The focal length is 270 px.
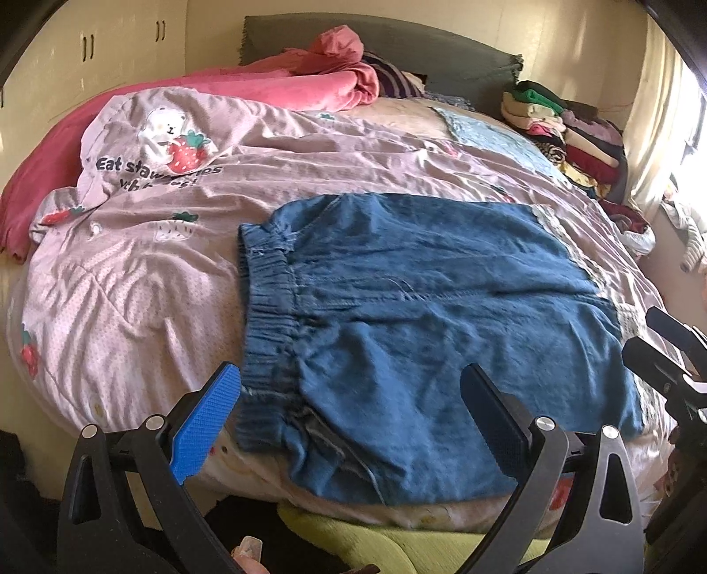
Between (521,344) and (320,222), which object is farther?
(320,222)

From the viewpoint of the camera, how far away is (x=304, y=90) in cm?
59.1

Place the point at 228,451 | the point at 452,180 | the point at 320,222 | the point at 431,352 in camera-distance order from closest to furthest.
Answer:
the point at 228,451
the point at 431,352
the point at 320,222
the point at 452,180

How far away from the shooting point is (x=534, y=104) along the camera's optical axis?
1116mm

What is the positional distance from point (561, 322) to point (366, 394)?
22.3 cm

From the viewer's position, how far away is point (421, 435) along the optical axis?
15.6 cm

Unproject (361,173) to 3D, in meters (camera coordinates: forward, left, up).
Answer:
(0.365, -0.015, 0.169)

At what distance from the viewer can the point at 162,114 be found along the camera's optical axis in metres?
0.30

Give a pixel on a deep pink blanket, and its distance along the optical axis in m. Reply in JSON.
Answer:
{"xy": [265, 88], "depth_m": 0.512}

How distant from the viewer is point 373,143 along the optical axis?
44.1 cm

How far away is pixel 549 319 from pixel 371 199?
0.775ft

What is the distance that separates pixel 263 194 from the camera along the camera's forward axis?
11.88 inches

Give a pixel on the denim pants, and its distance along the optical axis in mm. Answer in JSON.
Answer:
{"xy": [420, 309], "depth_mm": 208}

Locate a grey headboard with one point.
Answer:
(442,49)

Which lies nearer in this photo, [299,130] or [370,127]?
[299,130]

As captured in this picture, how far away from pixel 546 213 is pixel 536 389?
0.38m

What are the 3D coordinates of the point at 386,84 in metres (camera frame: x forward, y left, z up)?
(1.125, -0.191, 1.097)

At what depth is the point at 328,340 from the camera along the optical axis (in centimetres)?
18.0

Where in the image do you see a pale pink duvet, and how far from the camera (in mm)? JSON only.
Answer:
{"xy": [146, 283], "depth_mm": 201}

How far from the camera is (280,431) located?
0.14m

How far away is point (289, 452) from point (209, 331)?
0.11 metres
